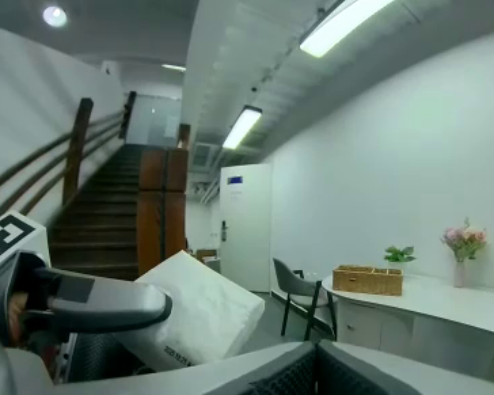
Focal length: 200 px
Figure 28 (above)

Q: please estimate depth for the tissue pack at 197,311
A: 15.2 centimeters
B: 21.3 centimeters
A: A
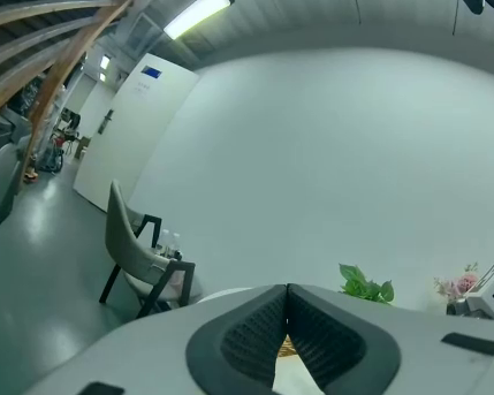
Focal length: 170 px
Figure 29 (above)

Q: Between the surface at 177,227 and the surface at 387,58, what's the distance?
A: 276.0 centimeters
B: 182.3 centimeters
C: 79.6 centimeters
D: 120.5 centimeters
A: B
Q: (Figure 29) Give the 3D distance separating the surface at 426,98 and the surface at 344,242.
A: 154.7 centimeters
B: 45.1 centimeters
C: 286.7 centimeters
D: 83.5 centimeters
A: D
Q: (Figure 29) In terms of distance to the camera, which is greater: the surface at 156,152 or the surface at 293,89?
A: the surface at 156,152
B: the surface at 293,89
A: A
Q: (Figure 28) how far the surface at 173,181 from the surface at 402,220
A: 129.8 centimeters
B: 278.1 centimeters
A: A
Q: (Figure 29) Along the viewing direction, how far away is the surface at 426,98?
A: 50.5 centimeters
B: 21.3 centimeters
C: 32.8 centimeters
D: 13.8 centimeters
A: A
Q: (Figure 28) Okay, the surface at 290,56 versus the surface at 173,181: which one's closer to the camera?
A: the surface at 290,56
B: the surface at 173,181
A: B
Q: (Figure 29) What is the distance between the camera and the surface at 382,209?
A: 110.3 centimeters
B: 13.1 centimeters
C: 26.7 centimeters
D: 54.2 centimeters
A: D
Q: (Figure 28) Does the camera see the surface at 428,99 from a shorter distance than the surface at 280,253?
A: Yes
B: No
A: A
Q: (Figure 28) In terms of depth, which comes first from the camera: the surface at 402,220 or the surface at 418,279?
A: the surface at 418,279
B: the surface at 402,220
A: A
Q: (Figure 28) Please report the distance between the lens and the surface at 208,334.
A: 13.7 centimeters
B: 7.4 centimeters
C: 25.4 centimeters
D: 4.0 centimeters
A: A
